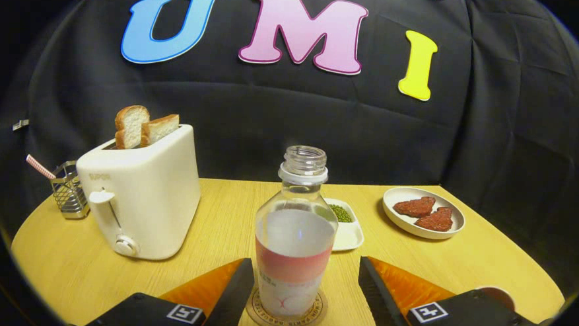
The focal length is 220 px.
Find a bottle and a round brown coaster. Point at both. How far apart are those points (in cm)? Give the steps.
Bottle: pixel (294, 219), depth ≈ 12.7 cm
Round brown coaster: pixel (282, 325), depth ≈ 16.7 cm
Difference in the image plane ≈ 14.6 cm
Depth difference = 16.7 − 12.7 = 4.0 cm
Total distance = √(difference in the image plane² + depth difference²) = √(14.6² + 4.0²) = 15.1 cm
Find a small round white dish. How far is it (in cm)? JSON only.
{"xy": [400, 194], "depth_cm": 48.4}
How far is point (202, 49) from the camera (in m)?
0.41
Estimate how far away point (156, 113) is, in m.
0.44
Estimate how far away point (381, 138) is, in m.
0.67
